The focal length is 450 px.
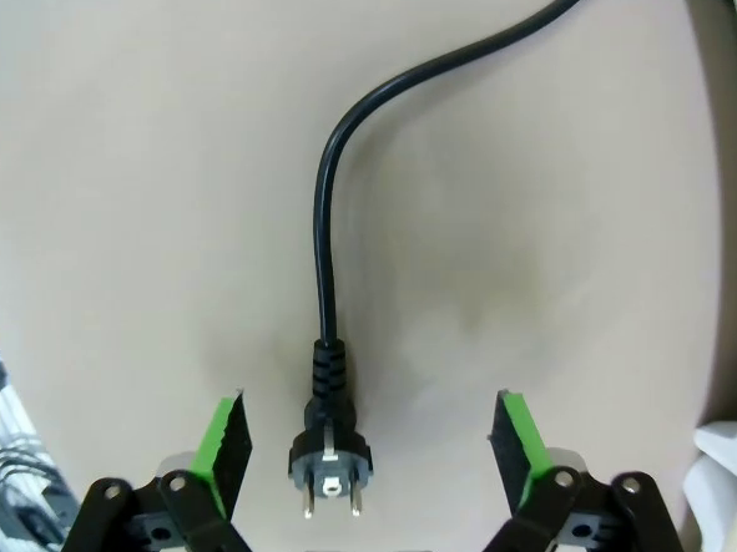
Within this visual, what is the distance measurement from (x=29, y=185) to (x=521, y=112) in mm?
228

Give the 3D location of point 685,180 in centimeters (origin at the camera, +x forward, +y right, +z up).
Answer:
(16.9, 14.6, 4.4)

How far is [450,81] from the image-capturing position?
0.162m

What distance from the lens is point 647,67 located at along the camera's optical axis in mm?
155

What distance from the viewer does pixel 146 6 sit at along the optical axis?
0.499 ft

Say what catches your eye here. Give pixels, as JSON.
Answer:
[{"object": "cable", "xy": [326, 258]}]

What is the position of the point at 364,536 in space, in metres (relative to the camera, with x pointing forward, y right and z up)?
(0.230, -0.002, -0.150)

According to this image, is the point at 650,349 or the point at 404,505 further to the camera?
the point at 404,505

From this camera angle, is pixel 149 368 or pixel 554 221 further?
pixel 149 368

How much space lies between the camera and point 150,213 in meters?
0.178

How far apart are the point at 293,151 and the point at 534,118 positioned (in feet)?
0.317

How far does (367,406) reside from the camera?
20.3 cm

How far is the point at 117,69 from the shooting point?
160 mm

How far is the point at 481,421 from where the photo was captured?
20.5cm

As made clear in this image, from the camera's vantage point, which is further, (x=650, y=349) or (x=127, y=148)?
(x=650, y=349)

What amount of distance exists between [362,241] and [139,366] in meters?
0.126

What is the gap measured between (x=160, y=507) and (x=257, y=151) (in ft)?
0.437

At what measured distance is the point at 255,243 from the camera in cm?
18.2
